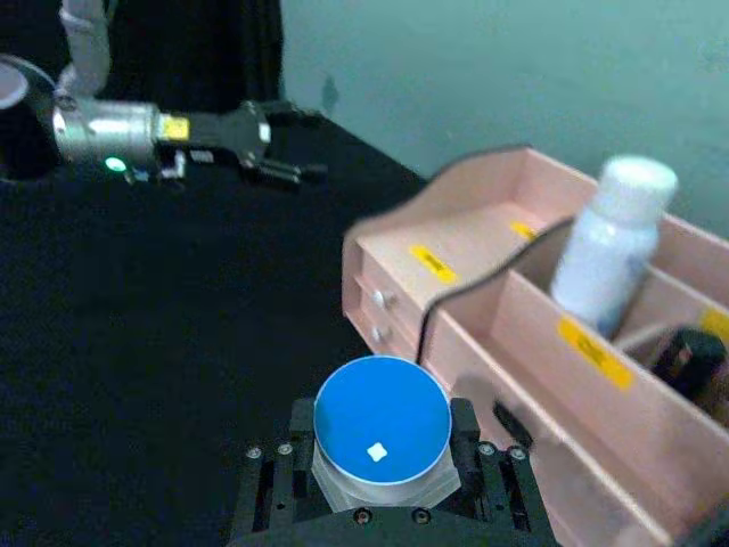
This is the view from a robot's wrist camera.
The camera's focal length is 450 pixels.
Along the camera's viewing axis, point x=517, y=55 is 47.8cm out.
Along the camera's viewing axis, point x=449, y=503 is 25.8cm out.
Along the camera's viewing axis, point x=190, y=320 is 39.9cm out.
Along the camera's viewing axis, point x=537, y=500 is 12.0cm out.
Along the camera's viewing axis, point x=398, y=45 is 64.0cm out.
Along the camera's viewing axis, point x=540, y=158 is 39.4cm out.
